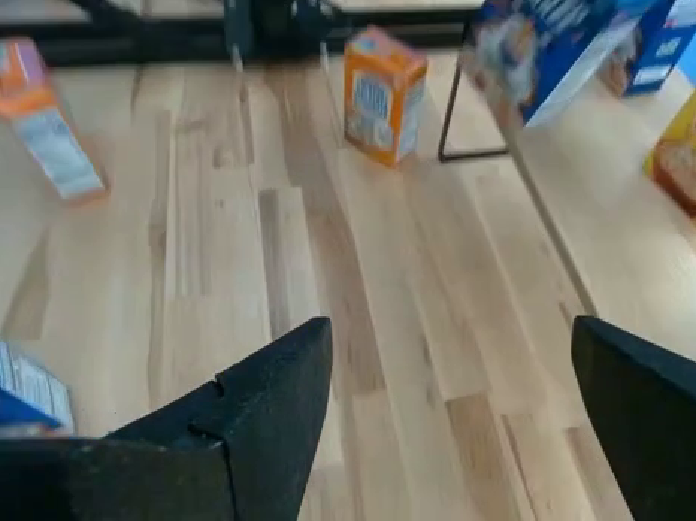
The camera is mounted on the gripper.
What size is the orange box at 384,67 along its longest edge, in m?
0.130 meters.
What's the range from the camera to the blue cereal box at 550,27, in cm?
28.1 centimeters.
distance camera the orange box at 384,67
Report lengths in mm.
449 millimeters.
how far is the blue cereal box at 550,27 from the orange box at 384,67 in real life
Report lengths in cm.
20.3 centimeters.
